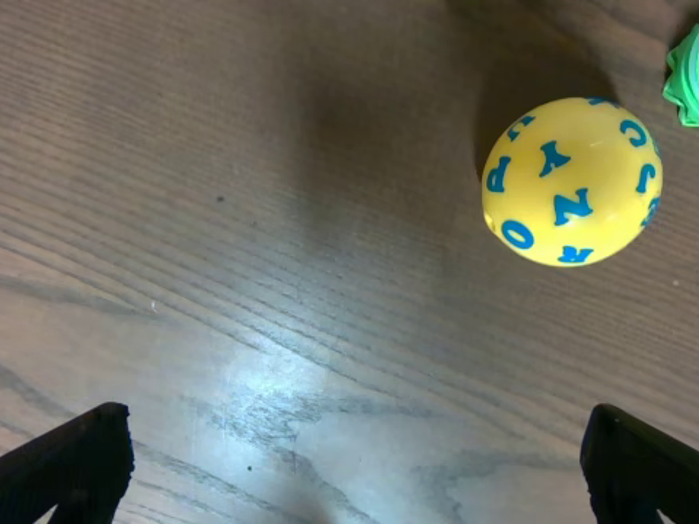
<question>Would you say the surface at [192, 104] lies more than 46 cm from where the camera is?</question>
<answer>No.</answer>
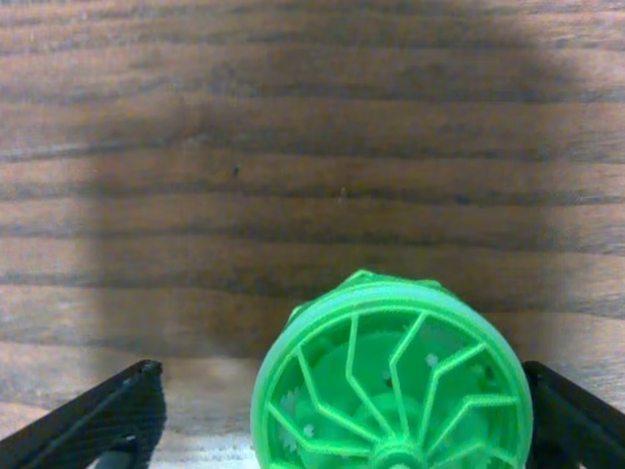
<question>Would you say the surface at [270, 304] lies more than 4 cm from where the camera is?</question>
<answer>Yes.</answer>
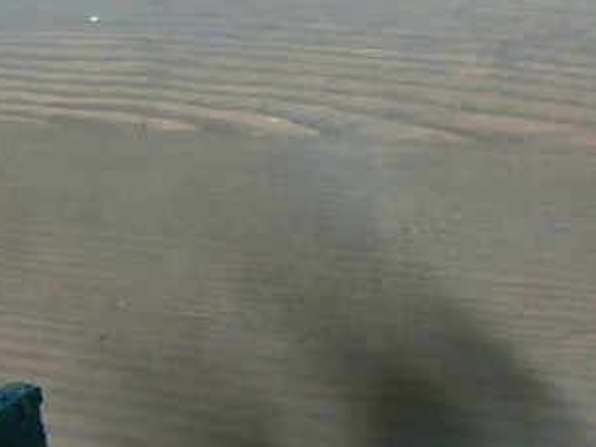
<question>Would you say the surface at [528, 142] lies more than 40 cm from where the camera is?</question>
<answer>No.</answer>
